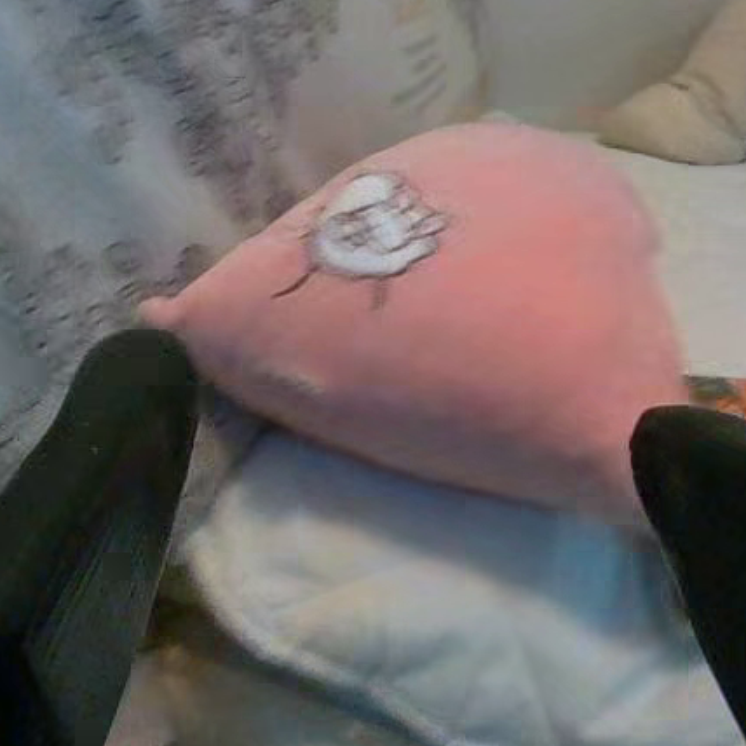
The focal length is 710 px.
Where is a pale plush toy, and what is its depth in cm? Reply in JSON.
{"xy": [452, 318], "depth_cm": 33.9}
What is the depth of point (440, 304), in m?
0.343
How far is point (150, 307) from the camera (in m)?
0.355
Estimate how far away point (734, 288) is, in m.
0.699
